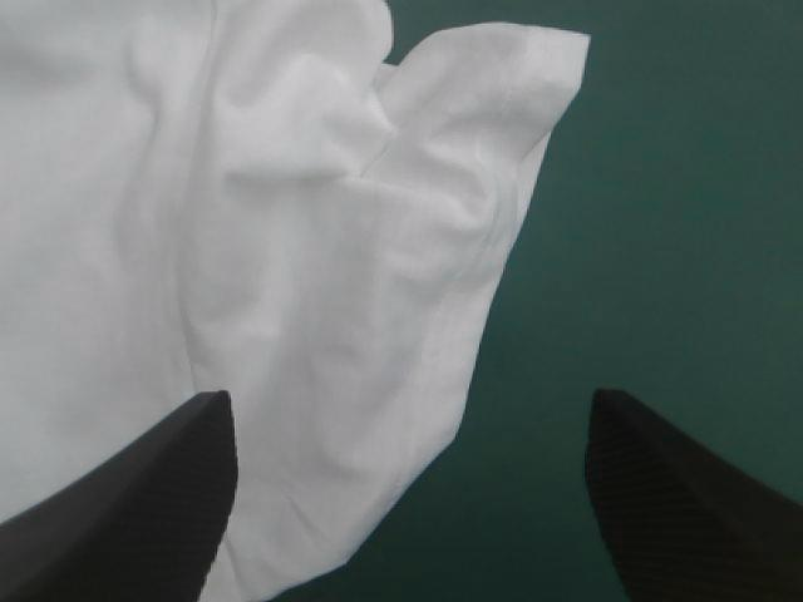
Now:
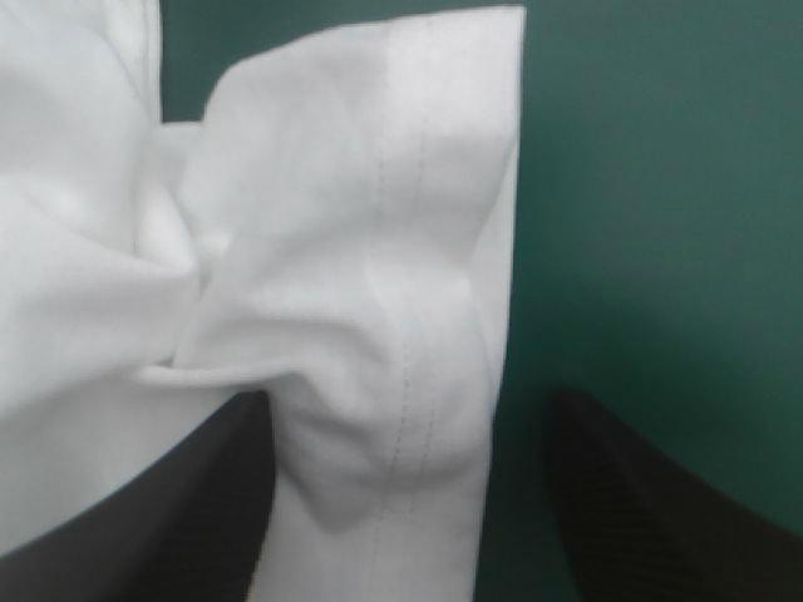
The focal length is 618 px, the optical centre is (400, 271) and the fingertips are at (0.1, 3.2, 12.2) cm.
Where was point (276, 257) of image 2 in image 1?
[442, 126]
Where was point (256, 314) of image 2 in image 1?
[424, 154]
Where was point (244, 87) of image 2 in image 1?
[440, 42]
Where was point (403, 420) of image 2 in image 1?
[485, 233]
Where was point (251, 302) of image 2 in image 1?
[422, 148]
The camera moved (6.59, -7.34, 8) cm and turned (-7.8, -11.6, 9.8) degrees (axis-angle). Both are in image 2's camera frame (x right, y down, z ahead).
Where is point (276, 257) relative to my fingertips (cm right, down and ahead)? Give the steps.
In image 1: (442, 126)
Lens distortion: small
With the camera's turn undone = (442, 126) rotated by (7.8, 11.6, -9.8) degrees = (540, 11)
Parallax in x = 540 - 276 = 264 px
Pixels from centre = 540 - 400 = 140 px
Depth = (focal length * move right - pixels from centre * move ahead) / parallax = (618 * 6.59 - 140 * 8) / 264 = (4072.62 - 1120) / 264 = 2952.62 / 264 = 11.2 cm
Right of the camera = (x - centre x) * depth / focal length = (276 - 400) * 11.2 / 618 = -2.2 cm
Down from the camera = (y - centre y) * depth / focal length = (257 - 271) * 11.2 / 618 = -0.3 cm
From the fingertips = (right, down, depth) - fingertips = (-2.2, -0.3, 11.2) - (0.1, 3.2, 12.2) = (-2.3, -3.5, -1.0) cm
Is that point where the fingertips would close? no
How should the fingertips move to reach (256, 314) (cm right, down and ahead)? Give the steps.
In image 1: (424, 154)
Lens distortion: small
With the camera's turn undone = (424, 154) rotated by (7.8, 11.6, -9.8) degrees = (525, 46)
Parallax in x = 525 - 256 = 269 px
Pixels from centre = 525 - 400 = 125 px
Depth = (focal length * move right - pixels from centre * move ahead) / parallax = (618 * 6.59 - 125 * 8) / 269 = (4072.62 - 1000) / 269 = 3072.62 / 269 = 11.4 cm
Right of the camera = (x - centre x) * depth / focal length = (256 - 400) * 11.4 / 618 = -2.7 cm
Down from the camera = (y - centre y) * depth / focal length = (314 - 271) * 11.4 / 618 = 0.8 cm
From the fingertips = (right, down, depth) - fingertips = (-2.7, 0.8, 11.4) - (0.1, 3.2, 12.2) = (-2.8, -2.4, -0.8) cm
Is that point where the fingertips would close? no
